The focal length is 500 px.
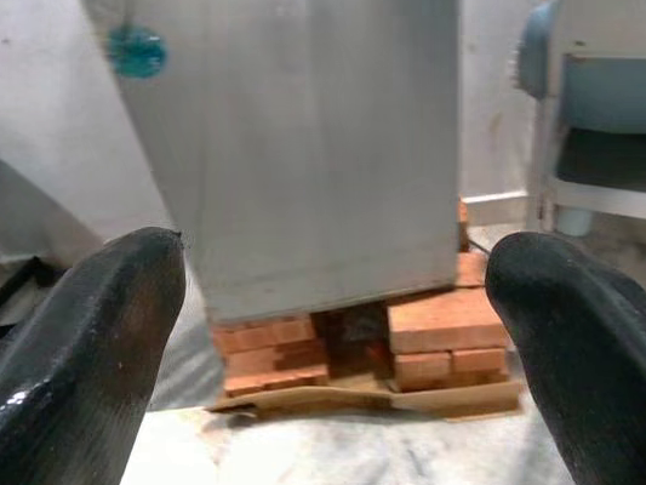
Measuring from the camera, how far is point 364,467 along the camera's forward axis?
89.2 centimetres

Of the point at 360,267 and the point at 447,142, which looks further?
the point at 360,267

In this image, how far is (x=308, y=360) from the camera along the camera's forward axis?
1.007 m

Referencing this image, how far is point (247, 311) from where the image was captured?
0.928 m

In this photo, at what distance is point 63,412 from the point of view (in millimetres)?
58

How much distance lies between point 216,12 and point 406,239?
0.470 metres

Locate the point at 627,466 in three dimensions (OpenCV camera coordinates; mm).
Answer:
(41, 30, 67)

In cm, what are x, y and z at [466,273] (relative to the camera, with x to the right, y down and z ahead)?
(27.8, 6.0, 95.8)

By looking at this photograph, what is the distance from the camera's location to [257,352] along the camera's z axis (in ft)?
3.426

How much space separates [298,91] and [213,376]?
2.294 ft

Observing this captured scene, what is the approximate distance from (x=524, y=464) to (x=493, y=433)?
70mm

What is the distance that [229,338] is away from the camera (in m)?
1.016

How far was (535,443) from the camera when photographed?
88.4 cm

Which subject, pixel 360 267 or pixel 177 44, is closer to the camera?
pixel 177 44

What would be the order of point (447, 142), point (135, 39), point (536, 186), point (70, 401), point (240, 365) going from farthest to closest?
point (240, 365) → point (536, 186) → point (447, 142) → point (135, 39) → point (70, 401)

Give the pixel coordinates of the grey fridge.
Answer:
[295, 120]

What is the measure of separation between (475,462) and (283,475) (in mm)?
344

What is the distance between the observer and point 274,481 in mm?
895
